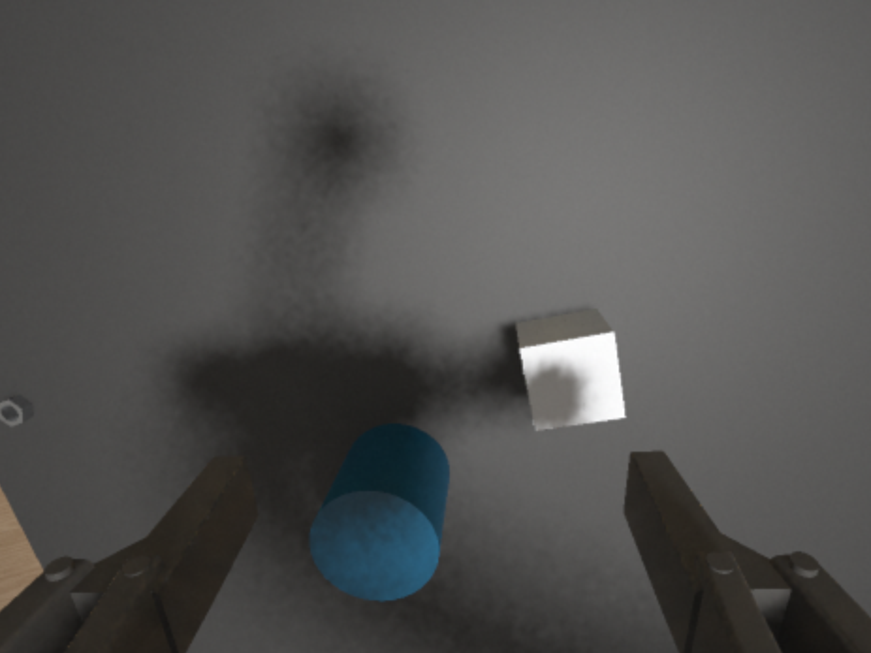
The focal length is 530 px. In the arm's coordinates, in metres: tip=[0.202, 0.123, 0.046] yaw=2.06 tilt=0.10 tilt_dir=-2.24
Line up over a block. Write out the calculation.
Block: at (570, 369)
Where the gripper would land: (461, 348)
Error right in the picture ≈ 0.044 m
Error up in the picture ≈ 0.002 m
Picture right, in the arm's axes = (cos(yaw), sin(yaw)) = (cos(2.06), sin(2.06)) = (-0.470, 0.883)
Picture up, in the arm's axes = (-sin(yaw), cos(yaw)) = (-0.883, -0.470)
Move = error right × picture right + error up × picture up = 0.044 × (-0.470, 0.883) + 0.002 × (-0.883, -0.470) = (-0.022, 0.038) m
Target = tip + move = (0.202, 0.123) + (-0.022, 0.038) = (0.180, 0.161) m
Distance to move = √((-0.022)² + 0.038²) = 0.044 m
Already lined up (within 0.02 m)? 0.044 ≥ 0.02, so no
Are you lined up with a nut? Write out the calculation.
Nut: at (19, 405)
Where the gripper would land: (461, 348)
Error right in the picture ≈ -0.219 m
Error up in the picture ≈ -0.028 m
Picture right, in the arm's axes = (cos(yaw), sin(yaw)) = (cos(2.06), sin(2.06)) = (-0.470, 0.883)
Picture up, in the arm's axes = (-sin(yaw), cos(yaw)) = (-0.883, -0.470)
Move = error right × picture right + error up × picture up = -0.219 × (-0.470, 0.883) + (-0.028) × (-0.883, -0.470) = (0.128, -0.180) m
Target = tip + move = (0.202, 0.123) + (0.128, -0.180) = (0.330, -0.057) m
Distance to move = √(0.128² + (-0.180)²) = 0.221 m
Lined up (within 0.02 m)? 0.221 ≥ 0.02, so no
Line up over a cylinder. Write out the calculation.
Cylinder: at (384, 514)
Where the gripper would land: (461, 348)
Error right in the picture ≈ -0.029 m
Error up in the picture ≈ -0.049 m
Picture right, in the arm's axes = (cos(yaw), sin(yaw)) = (cos(2.06), sin(2.06)) = (-0.470, 0.883)
Picture up, in the arm's axes = (-sin(yaw), cos(yaw)) = (-0.883, -0.470)
Move = error right × picture right + error up × picture up = -0.029 × (-0.470, 0.883) + (-0.049) × (-0.883, -0.470) = (0.057, -0.003) m
Target = tip + move = (0.202, 0.123) + (0.057, -0.003) = (0.259, 0.120) m
Distance to move = √(0.057² + (-0.003)²) = 0.057 m
Already lined up (within 0.02 m)? 0.057 ≥ 0.02, so no
